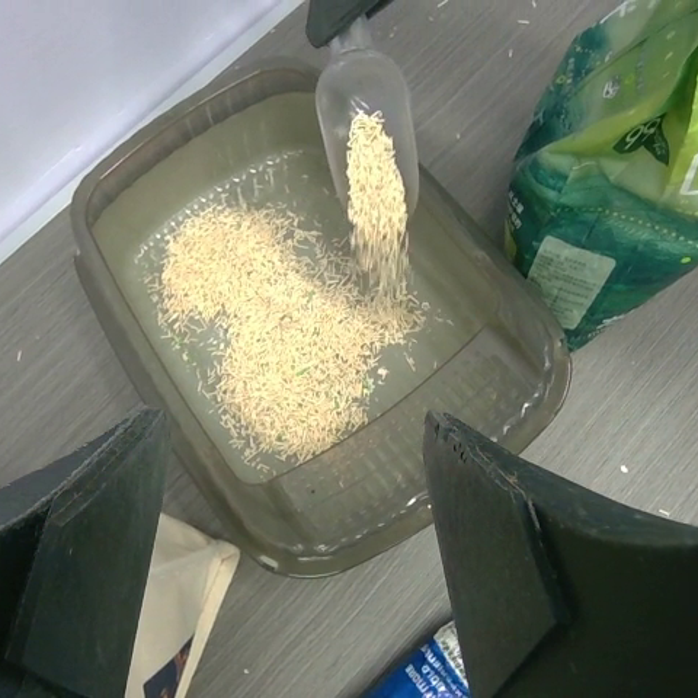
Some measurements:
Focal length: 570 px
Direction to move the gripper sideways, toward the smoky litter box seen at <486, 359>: right.
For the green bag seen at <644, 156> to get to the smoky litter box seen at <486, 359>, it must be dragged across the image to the left.
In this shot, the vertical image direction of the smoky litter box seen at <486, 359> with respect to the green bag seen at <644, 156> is down.
